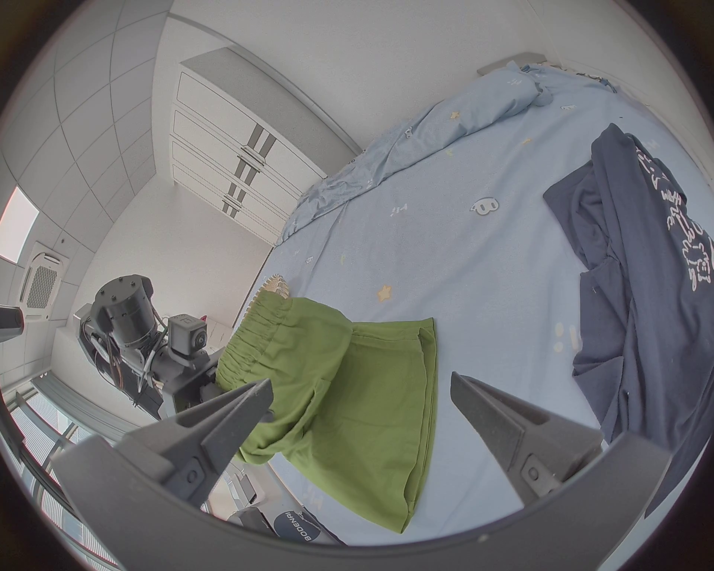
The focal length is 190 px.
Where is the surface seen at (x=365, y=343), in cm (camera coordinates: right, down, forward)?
(1.7, 9.5, 31.4)

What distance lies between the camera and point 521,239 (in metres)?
0.215

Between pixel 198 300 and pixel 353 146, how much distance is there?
322.4cm

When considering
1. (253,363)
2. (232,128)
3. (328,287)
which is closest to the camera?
(253,363)

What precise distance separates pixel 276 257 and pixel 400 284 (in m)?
1.067

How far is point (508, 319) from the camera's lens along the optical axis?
7.46 inches

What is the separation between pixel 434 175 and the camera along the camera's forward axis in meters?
0.437

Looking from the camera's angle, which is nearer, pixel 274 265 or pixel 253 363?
pixel 253 363

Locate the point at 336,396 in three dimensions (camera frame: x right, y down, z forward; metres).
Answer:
(-0.032, 0.185, 0.296)

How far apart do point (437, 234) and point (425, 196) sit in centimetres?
14.7

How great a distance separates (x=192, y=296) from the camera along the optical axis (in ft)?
8.498

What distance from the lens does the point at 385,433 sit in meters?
0.215

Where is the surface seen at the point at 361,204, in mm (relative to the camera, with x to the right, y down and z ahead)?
(21, -292, 657)

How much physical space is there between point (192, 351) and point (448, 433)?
28.6 centimetres

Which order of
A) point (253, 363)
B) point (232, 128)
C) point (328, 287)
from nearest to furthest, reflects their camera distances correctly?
point (253, 363)
point (328, 287)
point (232, 128)

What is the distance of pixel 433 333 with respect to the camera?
0.247 meters

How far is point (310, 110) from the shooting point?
1.257m

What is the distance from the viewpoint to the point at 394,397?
0.776 ft

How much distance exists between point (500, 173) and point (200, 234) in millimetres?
3699

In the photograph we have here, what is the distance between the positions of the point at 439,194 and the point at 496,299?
0.283 meters

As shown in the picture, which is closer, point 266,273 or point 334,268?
point 334,268

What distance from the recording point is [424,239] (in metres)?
0.352

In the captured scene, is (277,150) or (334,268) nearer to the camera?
(334,268)
